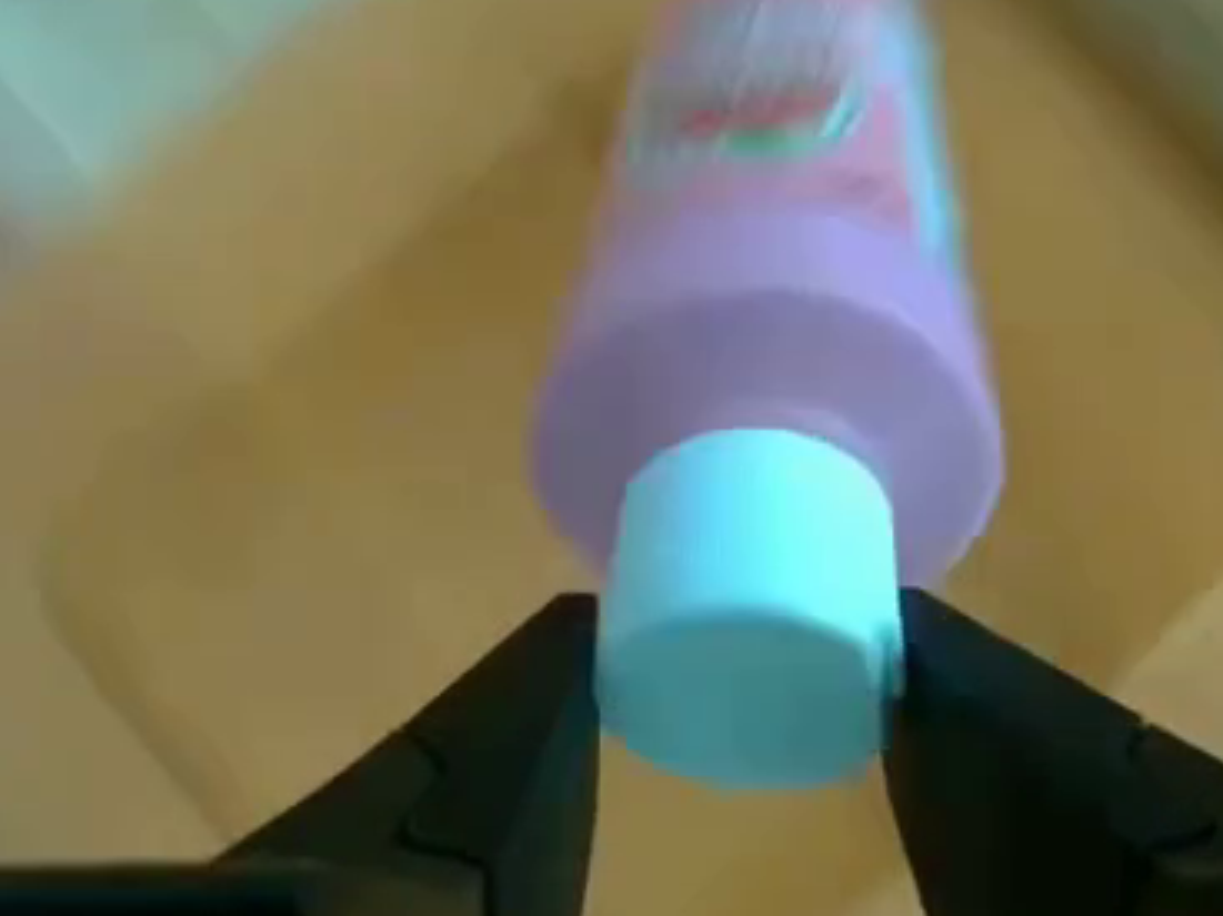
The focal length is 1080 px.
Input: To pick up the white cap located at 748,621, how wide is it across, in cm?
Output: about 2.5 cm
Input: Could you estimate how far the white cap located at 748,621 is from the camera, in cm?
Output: about 8.5 cm
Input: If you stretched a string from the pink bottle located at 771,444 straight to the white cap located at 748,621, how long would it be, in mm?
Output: about 19 mm
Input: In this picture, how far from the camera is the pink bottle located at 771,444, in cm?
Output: about 9.8 cm
